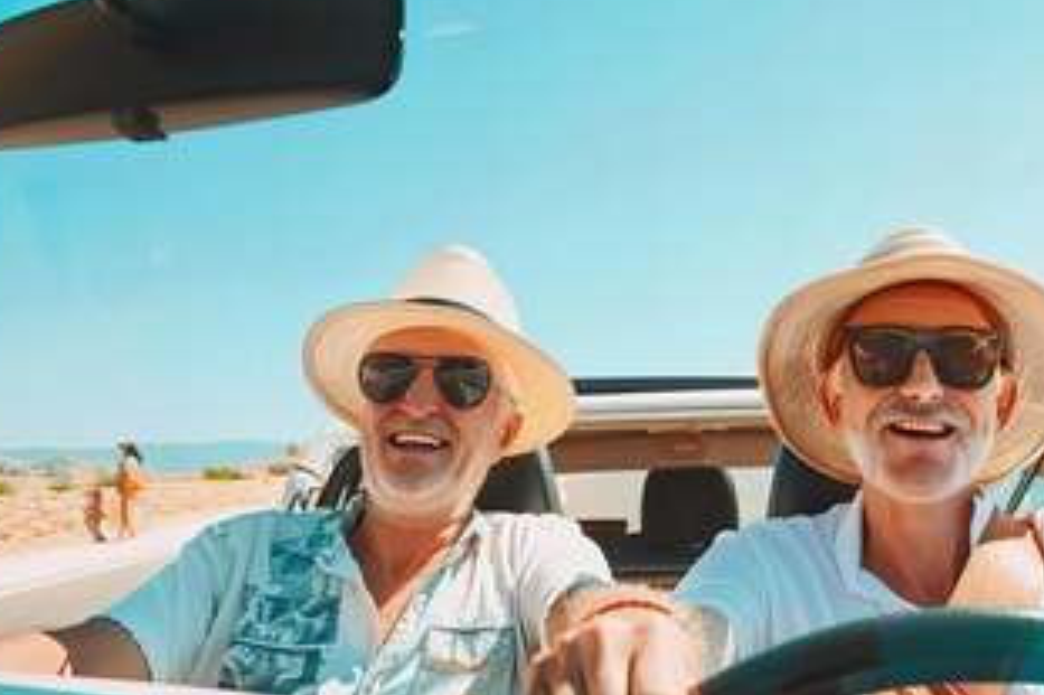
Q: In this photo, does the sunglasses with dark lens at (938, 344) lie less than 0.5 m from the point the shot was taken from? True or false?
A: false
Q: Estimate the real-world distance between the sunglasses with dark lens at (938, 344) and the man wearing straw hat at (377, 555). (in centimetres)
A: 69.1 cm
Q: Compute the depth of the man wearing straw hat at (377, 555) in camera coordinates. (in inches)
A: 58.1 in
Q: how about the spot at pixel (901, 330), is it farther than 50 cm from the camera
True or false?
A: true
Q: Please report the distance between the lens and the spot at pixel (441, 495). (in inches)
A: 56.2 in
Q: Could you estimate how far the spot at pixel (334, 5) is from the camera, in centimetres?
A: 78.5 cm
